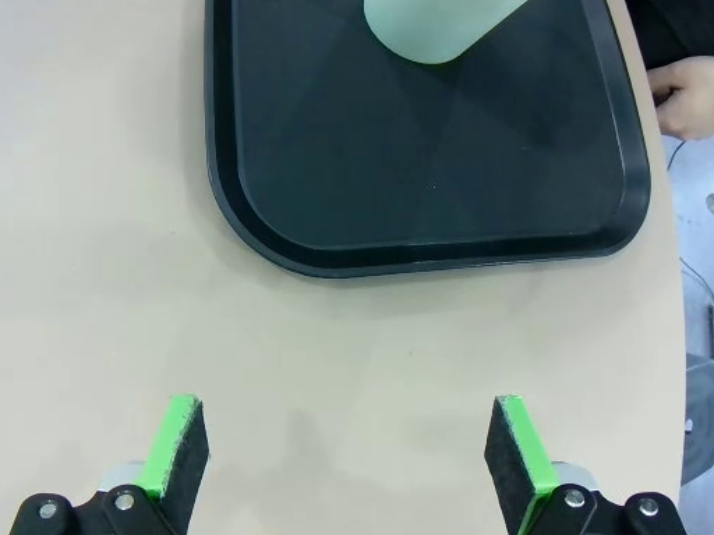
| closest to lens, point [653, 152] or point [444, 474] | point [444, 474] |
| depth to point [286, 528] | 23.6 centimetres |
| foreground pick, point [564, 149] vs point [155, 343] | point [155, 343] |
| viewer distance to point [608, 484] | 28.9 centimetres |
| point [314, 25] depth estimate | 25.8 centimetres |
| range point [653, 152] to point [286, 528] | 34.5 centimetres |
